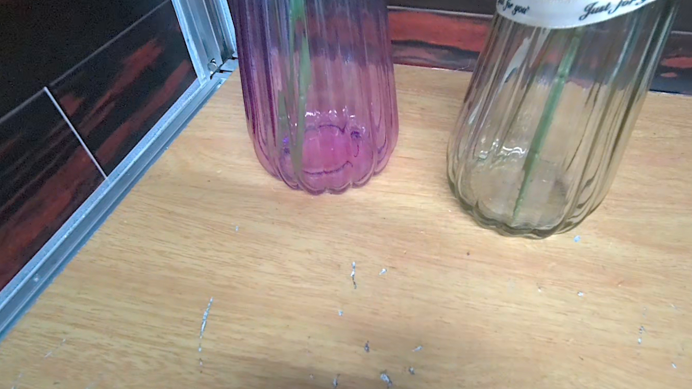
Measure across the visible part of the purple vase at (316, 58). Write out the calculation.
True span ≈ 9.2 cm
Edge pixels: (239, 66), (392, 51)
Apparent span = sqrt((392 - 239)^2 + (66 - 51)^2) = 154 px
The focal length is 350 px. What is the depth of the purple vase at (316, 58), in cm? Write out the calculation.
Depth = focal length * true span / apparent span = 350 * 9.2 / 154 = 20.9 cm
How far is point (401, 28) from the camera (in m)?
0.37
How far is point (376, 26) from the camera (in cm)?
20.3
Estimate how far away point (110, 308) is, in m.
0.20
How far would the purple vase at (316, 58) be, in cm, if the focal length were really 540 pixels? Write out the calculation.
Depth = focal length * true span / apparent span = 540 * 9.2 / 154 = 32.3 cm
